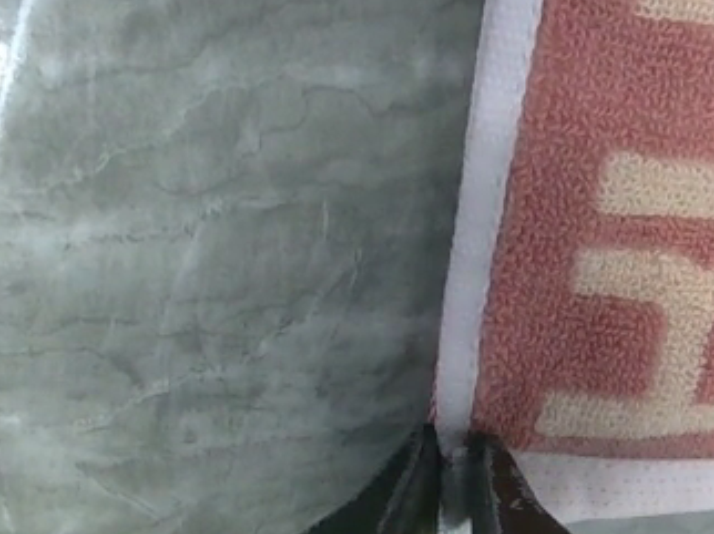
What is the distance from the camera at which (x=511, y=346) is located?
13.6 centimetres

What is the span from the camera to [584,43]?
115mm

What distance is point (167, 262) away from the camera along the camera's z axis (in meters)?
0.126

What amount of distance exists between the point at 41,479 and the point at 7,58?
0.211 ft

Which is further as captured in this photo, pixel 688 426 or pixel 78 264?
pixel 688 426

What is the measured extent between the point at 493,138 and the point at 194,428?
65 mm

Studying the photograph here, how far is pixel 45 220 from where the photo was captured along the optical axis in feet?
0.396

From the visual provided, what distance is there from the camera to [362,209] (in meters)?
0.127

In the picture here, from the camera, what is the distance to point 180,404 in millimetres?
137

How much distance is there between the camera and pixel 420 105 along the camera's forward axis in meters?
0.122

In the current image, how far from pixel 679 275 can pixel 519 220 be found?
28 mm

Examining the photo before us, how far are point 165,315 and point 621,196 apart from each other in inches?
2.70

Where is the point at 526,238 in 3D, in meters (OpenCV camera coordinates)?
(0.025, -0.004, 0.127)

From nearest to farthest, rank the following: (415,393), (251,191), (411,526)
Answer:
1. (411,526)
2. (251,191)
3. (415,393)

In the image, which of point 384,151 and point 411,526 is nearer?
point 411,526

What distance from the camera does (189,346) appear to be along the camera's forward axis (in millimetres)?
133

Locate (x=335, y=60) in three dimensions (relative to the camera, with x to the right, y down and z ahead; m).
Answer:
(-0.002, -0.027, 0.117)

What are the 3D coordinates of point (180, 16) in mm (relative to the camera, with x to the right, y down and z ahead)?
(-21, -30, 112)

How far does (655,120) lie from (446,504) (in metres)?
0.063

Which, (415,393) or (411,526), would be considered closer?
(411,526)

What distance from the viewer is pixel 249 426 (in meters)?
0.141

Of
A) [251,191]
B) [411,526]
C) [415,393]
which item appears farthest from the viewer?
[415,393]

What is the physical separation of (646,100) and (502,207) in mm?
25
